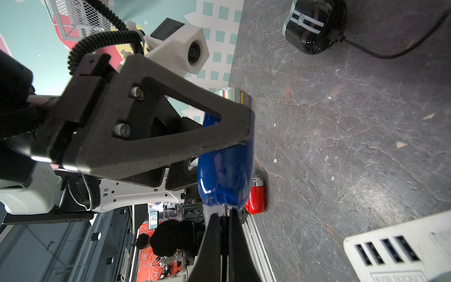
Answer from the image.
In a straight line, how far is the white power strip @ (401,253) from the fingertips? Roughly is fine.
119 millimeters

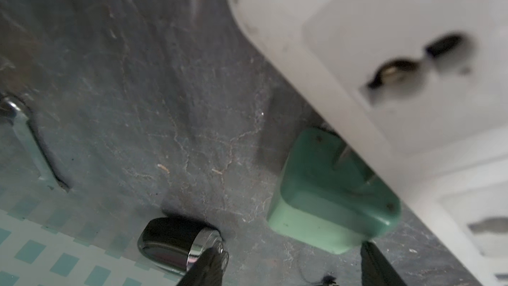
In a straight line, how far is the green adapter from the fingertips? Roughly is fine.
33 millimeters

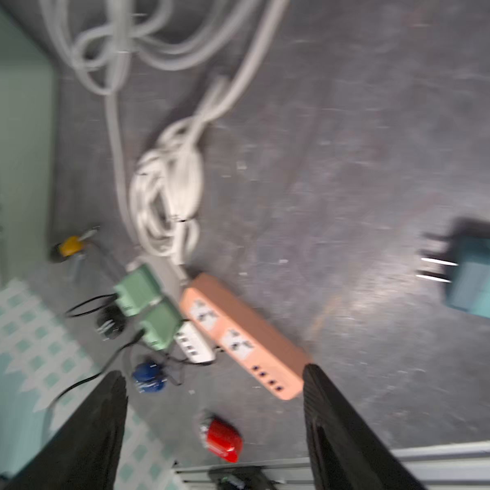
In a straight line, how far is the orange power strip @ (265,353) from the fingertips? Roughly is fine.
220 millimeters

